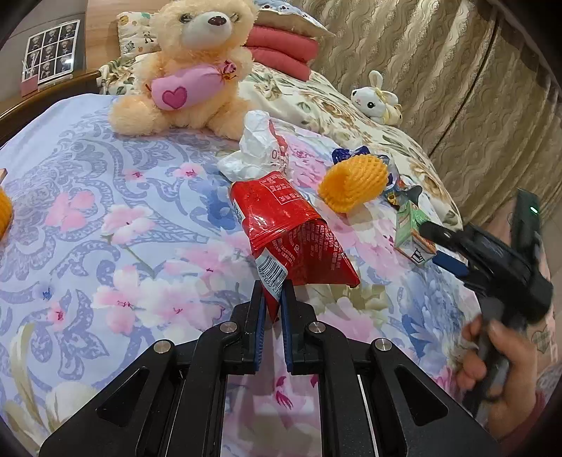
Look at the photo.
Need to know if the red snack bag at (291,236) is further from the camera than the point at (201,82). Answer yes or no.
No.
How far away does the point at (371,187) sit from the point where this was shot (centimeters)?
~20.9 cm.
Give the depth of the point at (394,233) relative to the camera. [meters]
~0.249 m.
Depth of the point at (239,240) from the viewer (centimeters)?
~16.2 cm.
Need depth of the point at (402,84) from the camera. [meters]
~1.015 m.
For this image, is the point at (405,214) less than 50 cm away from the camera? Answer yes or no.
Yes.
